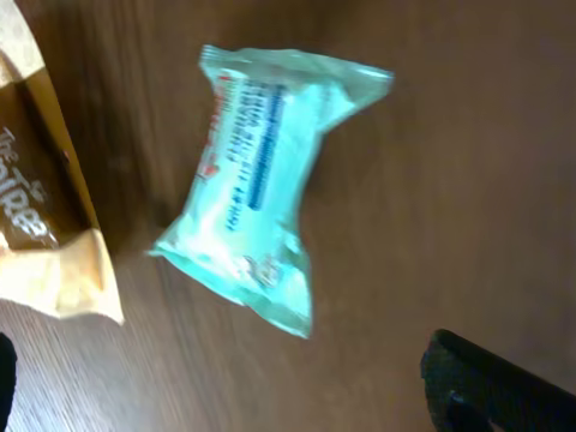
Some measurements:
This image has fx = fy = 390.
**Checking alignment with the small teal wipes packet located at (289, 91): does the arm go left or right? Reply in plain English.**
Right, I think.

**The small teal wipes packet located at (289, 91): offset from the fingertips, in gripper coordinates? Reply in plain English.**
Go 0.022 m right, 0.049 m up and 0.085 m forward.

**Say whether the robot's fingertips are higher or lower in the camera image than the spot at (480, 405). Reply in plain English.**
In the camera image, the robot's fingertips appear higher than the spot at (480, 405).

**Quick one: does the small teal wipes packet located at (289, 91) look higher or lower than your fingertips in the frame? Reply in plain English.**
The small teal wipes packet located at (289, 91) is higher in the frame.

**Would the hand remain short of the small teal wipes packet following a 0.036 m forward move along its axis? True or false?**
True.

